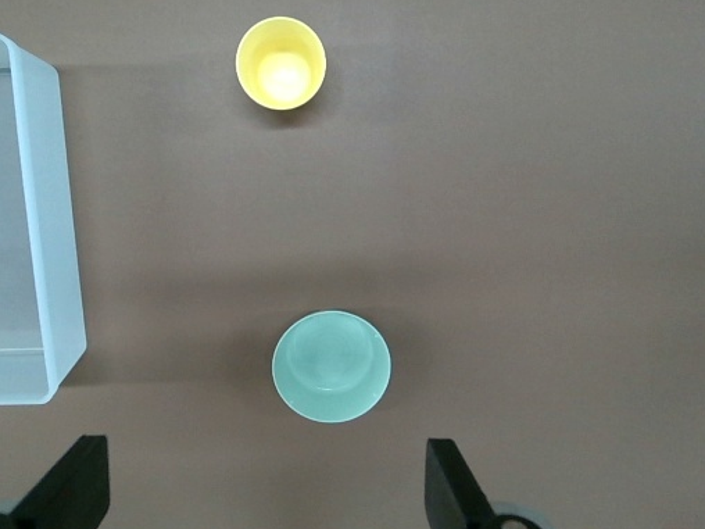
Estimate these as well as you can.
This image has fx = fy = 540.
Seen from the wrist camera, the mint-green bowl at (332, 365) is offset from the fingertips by 0.041 m to the right.
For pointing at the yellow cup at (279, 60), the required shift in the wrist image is up.
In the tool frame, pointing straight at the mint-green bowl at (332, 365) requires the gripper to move down.
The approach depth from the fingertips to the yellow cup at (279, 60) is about 0.389 m.
